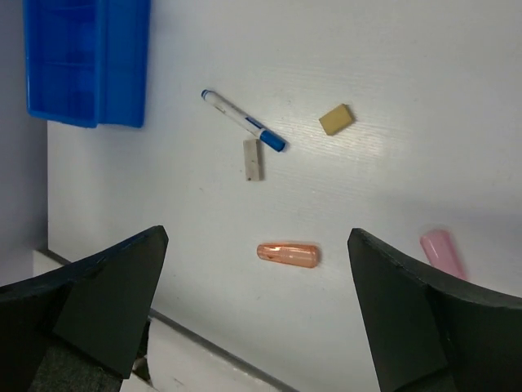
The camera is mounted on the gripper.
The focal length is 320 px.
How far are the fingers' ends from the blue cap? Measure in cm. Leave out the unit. 26.1
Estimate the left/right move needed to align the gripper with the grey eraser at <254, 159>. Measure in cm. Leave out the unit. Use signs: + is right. -1.4
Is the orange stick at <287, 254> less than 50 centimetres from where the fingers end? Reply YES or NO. YES.
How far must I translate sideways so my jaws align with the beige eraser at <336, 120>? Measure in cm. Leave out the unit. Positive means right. +8.0
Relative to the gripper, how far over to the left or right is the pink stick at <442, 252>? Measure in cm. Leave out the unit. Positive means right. +18.1
